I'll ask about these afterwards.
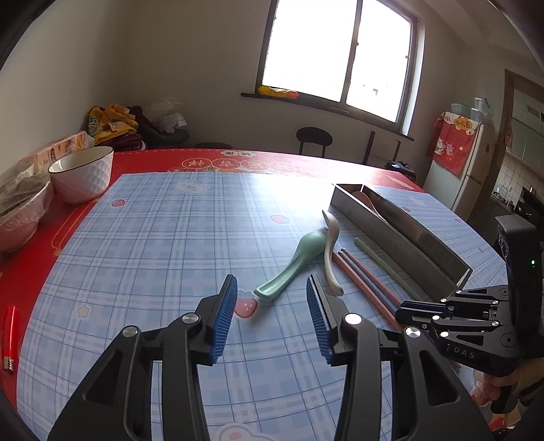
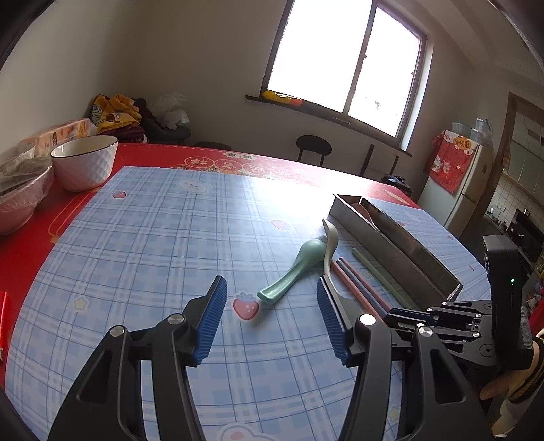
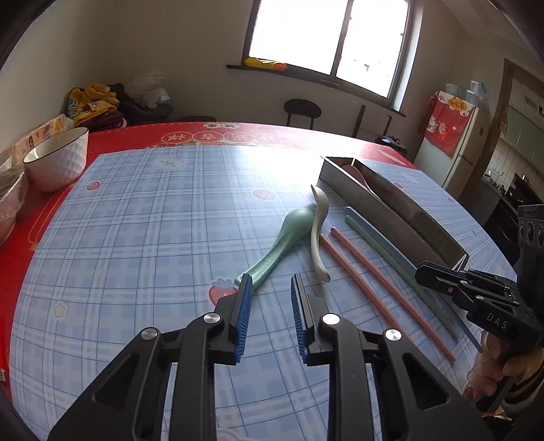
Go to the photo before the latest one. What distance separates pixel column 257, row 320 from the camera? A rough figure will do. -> 0.17 meters.
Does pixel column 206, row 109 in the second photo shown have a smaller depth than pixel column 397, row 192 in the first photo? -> No.
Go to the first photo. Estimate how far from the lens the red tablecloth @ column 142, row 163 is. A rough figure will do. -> 0.44 meters.
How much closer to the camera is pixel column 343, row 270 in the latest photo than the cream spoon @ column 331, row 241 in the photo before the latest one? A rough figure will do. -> 0.06 meters.
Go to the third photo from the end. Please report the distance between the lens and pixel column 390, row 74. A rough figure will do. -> 1.28 meters.
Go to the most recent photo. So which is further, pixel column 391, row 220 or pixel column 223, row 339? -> Pixel column 391, row 220.
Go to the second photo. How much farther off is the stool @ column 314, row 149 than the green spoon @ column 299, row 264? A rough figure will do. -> 1.09 meters.
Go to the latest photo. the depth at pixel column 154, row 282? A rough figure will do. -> 0.16 meters.
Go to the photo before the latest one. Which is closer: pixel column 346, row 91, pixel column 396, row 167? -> Pixel column 346, row 91.
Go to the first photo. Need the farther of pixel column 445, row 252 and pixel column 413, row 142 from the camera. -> Pixel column 413, row 142.
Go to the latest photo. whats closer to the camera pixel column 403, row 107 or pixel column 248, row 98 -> Pixel column 248, row 98.
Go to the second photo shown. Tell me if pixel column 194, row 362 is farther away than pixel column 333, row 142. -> No.
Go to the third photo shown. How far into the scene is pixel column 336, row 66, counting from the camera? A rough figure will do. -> 1.18 meters.
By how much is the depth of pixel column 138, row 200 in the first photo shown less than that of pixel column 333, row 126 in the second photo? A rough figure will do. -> 1.04 meters.
